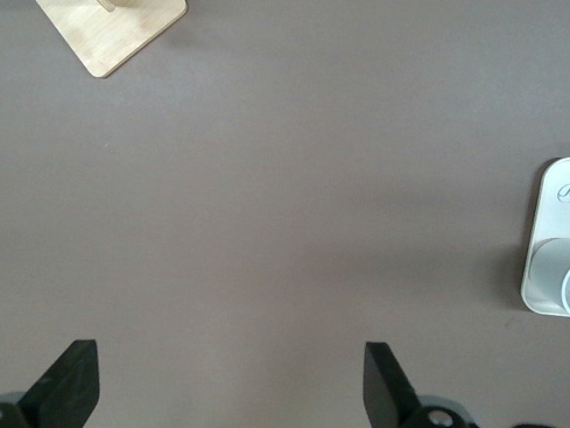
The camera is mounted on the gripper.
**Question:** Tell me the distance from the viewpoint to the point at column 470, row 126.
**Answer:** about 0.616 meters

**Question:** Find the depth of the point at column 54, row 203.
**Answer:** about 0.632 meters

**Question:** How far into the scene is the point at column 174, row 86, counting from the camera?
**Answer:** about 0.603 meters

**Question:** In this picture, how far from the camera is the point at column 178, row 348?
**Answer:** about 0.674 meters

